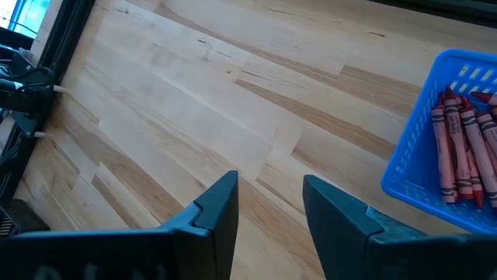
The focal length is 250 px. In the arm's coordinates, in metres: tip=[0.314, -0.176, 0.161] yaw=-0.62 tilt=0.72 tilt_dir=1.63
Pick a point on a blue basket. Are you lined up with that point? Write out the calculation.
Blue basket: at (463, 68)
Spot straight below the gripper: (344, 184)
Offset right in the image: about 0.096 m
Offset up in the image: about 0.084 m
Image right, in the arm's axes = (cos(yaw), sin(yaw)) = (cos(-0.62), sin(-0.62)) = (0.814, -0.581)
Image up, in the arm's axes = (-sin(yaw), cos(yaw)) = (0.581, 0.814)
Move = offset right * image right + offset up * image up = 0.096 * (0.814, -0.581) + 0.084 * (0.581, 0.814) = (0.127, 0.013) m
New position = tip + move = (0.314, -0.176) + (0.127, 0.013) = (0.441, -0.163) m
Distance to move = sqrt(0.127^2 + 0.013^2) = 0.128 m
Lined up (within 0.02 m)? 0.128 >= 0.02, so no
